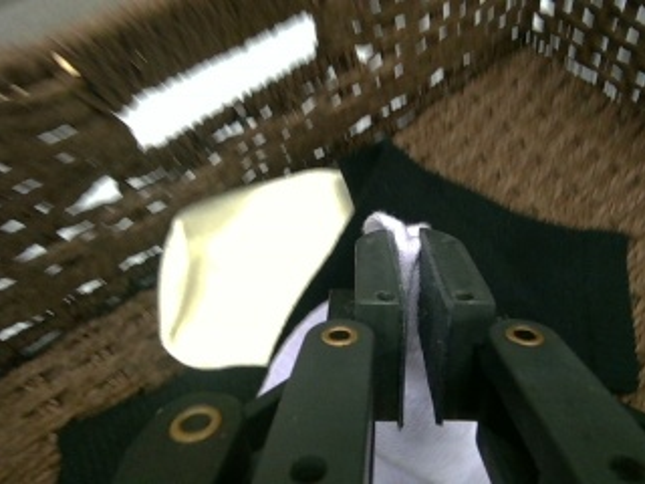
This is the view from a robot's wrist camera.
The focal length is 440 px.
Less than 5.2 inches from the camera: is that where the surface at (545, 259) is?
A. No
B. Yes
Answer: A. No
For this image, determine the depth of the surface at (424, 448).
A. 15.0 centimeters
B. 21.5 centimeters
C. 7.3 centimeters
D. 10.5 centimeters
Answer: D. 10.5 centimeters
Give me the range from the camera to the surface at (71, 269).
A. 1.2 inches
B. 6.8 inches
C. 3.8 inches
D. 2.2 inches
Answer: B. 6.8 inches
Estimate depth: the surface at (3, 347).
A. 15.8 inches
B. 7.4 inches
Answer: B. 7.4 inches
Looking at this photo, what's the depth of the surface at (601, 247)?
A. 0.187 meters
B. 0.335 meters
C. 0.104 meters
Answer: A. 0.187 meters
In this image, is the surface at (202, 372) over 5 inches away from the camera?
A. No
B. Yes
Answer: B. Yes
